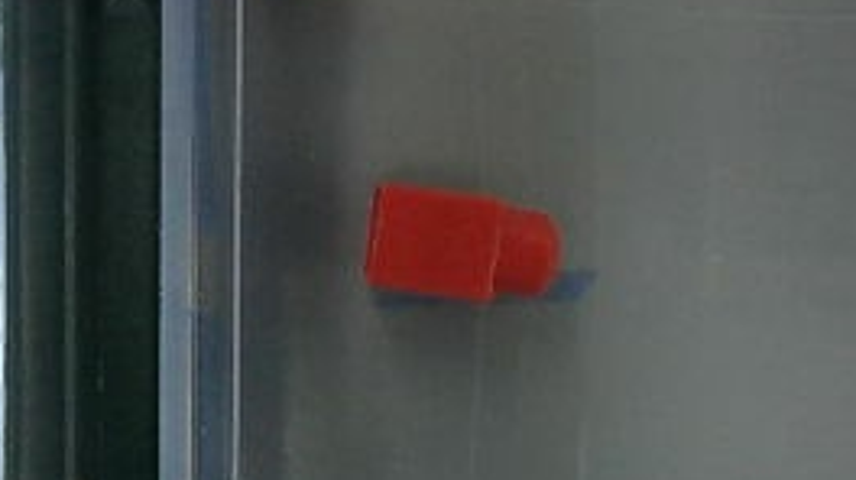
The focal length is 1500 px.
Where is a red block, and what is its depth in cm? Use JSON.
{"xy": [439, 244], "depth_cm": 44.7}
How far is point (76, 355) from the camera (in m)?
0.311
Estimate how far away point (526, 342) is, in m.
0.487
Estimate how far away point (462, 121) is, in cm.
48.1
